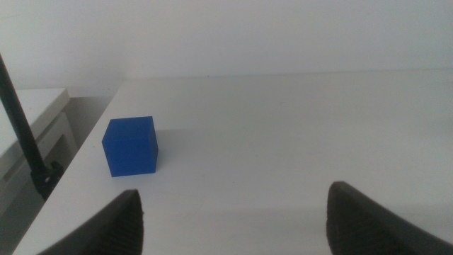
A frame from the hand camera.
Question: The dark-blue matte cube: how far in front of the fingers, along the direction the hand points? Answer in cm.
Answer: ~23.2 cm

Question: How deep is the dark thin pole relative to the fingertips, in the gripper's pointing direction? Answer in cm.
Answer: ~31.3 cm

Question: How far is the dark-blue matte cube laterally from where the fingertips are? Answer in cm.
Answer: 11.3 cm to the left

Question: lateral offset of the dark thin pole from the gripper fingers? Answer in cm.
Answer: 29.0 cm to the left

